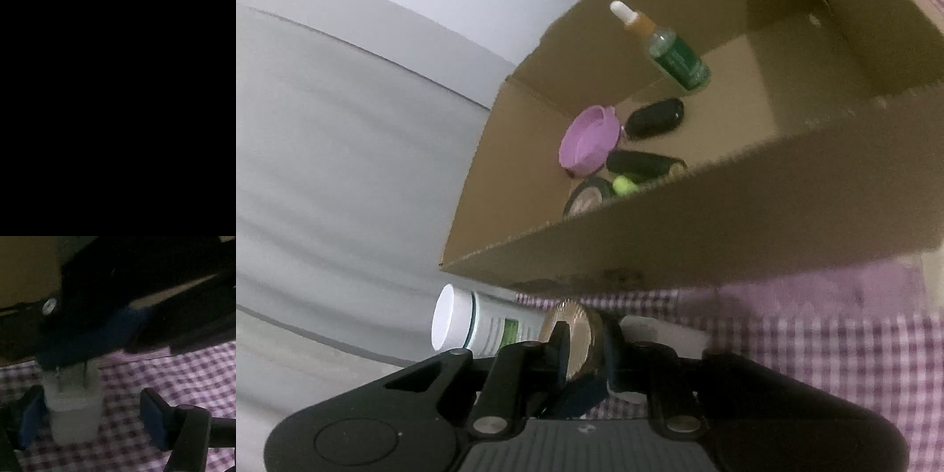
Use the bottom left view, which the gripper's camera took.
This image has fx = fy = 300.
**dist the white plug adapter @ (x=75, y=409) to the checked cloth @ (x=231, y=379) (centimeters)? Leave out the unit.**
13.0

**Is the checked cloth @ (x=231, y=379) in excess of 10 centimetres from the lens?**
Yes

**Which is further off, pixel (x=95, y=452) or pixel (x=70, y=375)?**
pixel (x=95, y=452)

